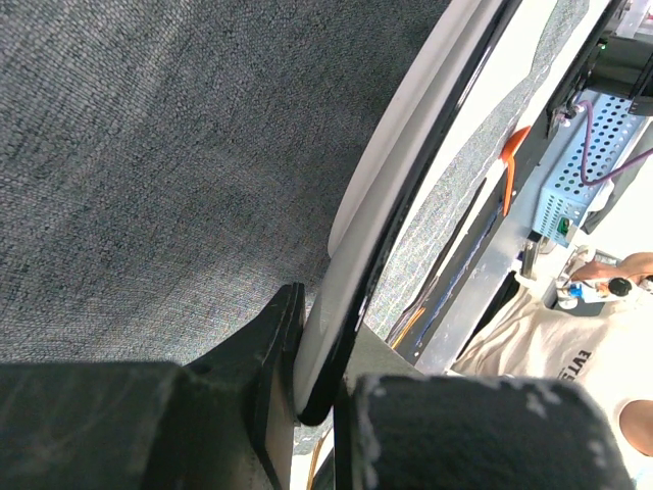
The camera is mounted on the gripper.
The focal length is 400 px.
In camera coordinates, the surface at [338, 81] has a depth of 15.4 cm.
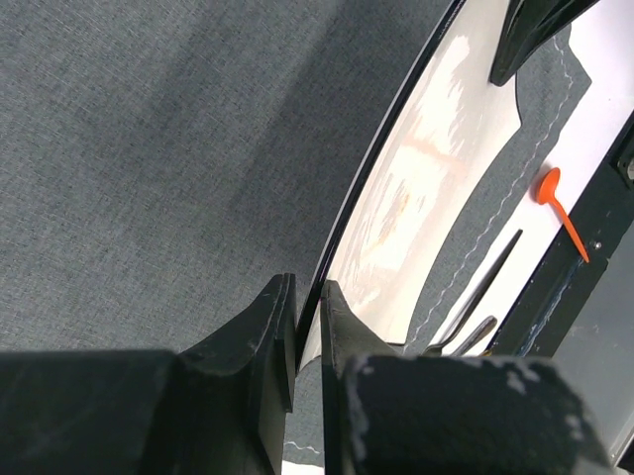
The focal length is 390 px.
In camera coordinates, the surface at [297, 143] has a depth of 28.2 cm.
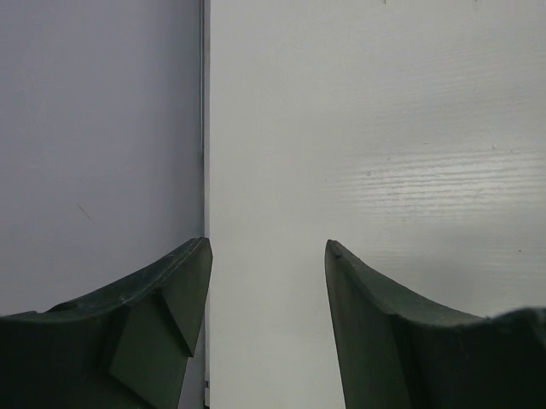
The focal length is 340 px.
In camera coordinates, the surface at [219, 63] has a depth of 38.0 cm.
